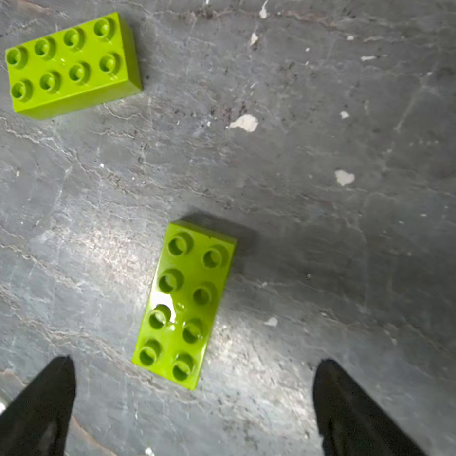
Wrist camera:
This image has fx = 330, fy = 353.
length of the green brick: 0.065 m
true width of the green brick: 0.031 m
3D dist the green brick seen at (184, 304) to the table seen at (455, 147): 0.134 m
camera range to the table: 0.141 m
